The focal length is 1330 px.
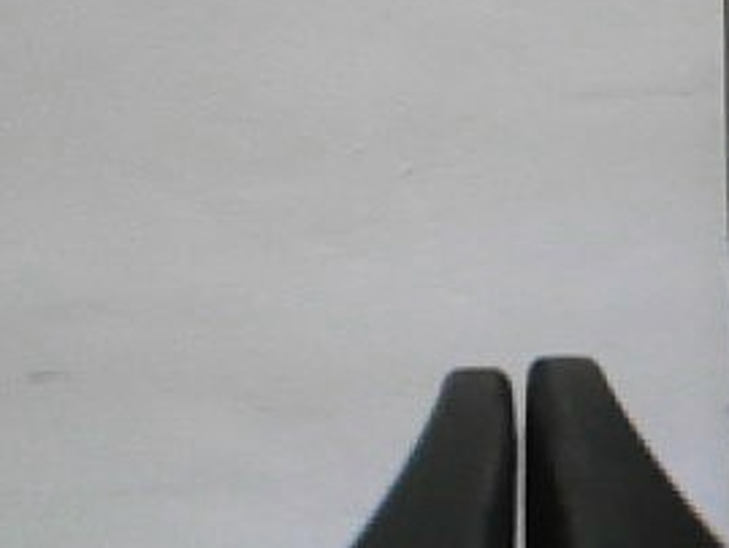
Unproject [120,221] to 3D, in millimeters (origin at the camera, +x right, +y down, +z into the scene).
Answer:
(-155, -35, 890)

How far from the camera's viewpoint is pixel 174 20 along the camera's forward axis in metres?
0.828

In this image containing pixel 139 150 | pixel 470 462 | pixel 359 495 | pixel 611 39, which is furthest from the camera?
pixel 359 495

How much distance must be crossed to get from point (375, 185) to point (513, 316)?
0.128 m

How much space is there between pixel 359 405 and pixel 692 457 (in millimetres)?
246

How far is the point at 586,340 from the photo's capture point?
89.1 cm

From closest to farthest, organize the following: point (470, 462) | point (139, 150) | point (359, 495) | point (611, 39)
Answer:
point (470, 462), point (611, 39), point (139, 150), point (359, 495)

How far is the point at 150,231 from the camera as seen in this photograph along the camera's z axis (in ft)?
2.921

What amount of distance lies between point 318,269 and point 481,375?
777mm

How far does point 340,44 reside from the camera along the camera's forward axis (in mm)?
822

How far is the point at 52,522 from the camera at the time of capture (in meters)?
0.994

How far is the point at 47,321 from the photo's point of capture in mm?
927

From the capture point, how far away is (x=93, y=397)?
94.8cm

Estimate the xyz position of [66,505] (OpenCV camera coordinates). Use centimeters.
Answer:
(-20.3, 15.7, 98.7)

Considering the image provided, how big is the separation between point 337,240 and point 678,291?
0.739ft

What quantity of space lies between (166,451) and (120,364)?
0.071 metres

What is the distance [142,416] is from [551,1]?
39.8cm

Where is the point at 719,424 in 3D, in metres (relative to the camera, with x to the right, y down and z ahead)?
(0.241, 0.103, 0.908)

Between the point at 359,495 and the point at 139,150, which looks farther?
the point at 359,495

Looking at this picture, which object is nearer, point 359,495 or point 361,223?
point 361,223

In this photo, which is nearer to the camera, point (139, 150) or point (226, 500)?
point (139, 150)

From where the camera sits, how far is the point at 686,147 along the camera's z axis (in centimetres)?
82.5

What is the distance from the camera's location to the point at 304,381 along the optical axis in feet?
3.038
